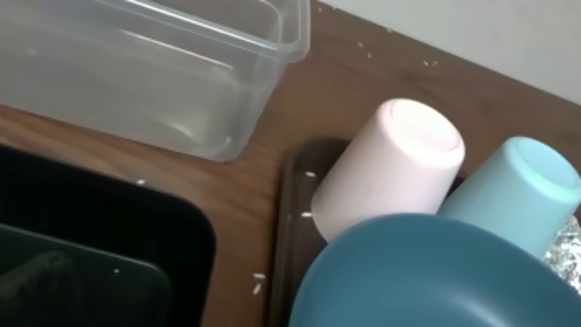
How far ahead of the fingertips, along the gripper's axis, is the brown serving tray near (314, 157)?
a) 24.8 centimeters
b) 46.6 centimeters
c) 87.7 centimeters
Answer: a)
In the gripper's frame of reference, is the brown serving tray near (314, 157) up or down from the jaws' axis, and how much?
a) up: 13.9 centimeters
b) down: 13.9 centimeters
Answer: b)
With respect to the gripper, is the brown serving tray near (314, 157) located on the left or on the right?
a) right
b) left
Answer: b)
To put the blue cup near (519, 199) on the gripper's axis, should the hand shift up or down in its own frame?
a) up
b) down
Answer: b)
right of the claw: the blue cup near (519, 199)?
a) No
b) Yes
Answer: b)
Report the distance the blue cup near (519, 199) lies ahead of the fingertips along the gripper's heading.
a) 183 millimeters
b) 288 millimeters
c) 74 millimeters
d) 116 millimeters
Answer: a)
